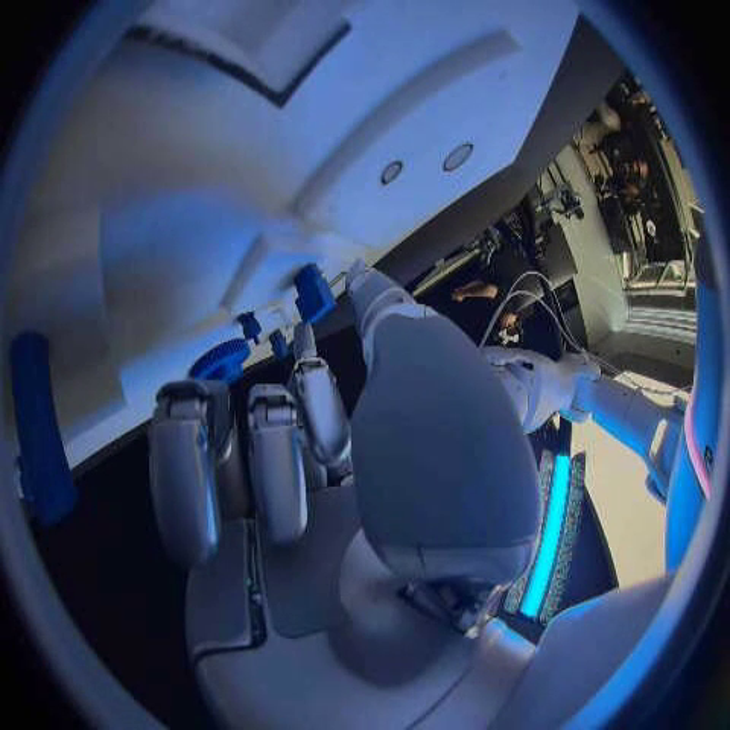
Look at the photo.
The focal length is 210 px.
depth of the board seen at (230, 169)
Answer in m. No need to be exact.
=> 0.04 m
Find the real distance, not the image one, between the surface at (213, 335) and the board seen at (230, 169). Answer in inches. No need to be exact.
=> 4 in
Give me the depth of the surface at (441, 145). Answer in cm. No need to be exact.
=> 7 cm
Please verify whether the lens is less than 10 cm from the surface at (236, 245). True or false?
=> True
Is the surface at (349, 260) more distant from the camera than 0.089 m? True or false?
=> True
